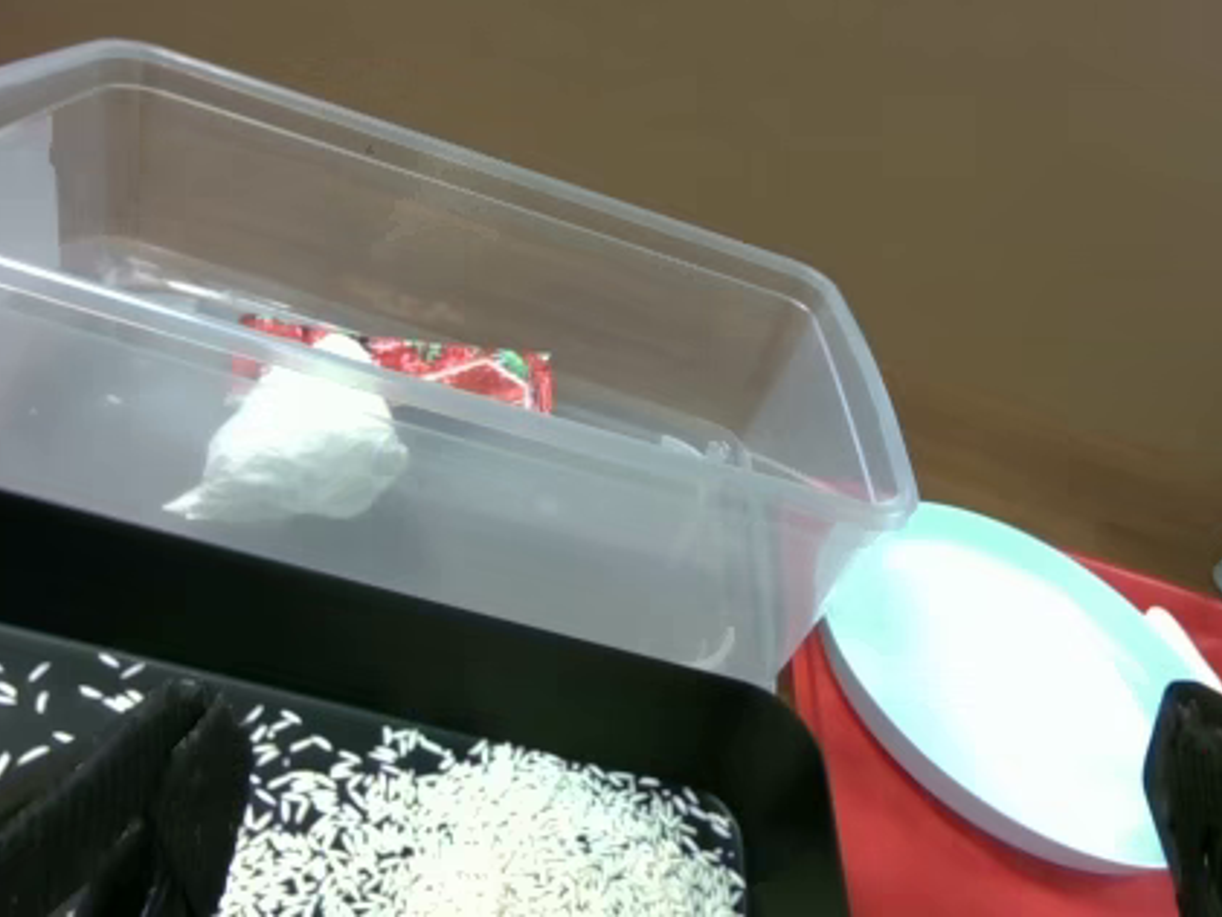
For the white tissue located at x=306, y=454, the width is 2.1 inches.
